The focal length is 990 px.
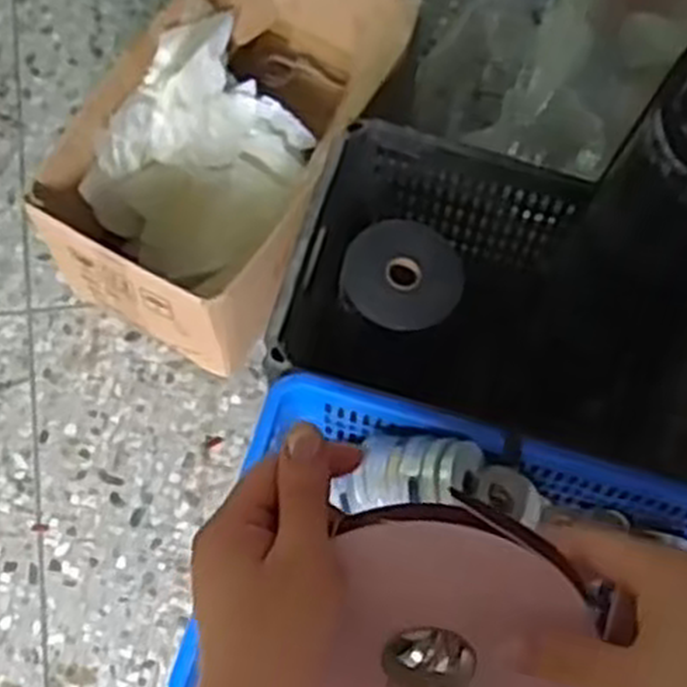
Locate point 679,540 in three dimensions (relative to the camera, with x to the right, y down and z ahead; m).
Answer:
(0.413, 0.240, 1.171)

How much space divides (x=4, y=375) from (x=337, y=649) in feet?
3.849

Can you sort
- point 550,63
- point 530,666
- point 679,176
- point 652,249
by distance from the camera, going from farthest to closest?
point 550,63 → point 652,249 → point 679,176 → point 530,666

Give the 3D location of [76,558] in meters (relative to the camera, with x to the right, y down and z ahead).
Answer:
(-0.374, 0.303, 1.375)

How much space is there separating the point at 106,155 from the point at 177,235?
0.511ft

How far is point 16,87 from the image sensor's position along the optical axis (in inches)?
65.70

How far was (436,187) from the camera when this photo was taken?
1.338 meters

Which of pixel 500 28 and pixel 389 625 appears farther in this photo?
pixel 500 28

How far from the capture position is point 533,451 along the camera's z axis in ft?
4.095

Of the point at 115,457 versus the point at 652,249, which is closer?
the point at 652,249

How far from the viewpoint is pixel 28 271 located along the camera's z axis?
153.6 cm

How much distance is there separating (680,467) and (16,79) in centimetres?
118.4

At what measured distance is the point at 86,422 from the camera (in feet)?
4.739

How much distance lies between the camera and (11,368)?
4.866 feet

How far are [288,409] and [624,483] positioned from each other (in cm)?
42.4

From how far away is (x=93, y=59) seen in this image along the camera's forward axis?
5.540ft

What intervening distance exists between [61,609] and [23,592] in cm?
5.8

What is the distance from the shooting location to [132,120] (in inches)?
56.49

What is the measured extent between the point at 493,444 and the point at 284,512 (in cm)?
73.9

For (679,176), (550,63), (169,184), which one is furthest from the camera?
(169,184)

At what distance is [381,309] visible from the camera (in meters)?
1.260

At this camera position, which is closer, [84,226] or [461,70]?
[84,226]

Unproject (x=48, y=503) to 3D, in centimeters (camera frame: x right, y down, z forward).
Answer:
(-41.7, 22.9, 140.1)
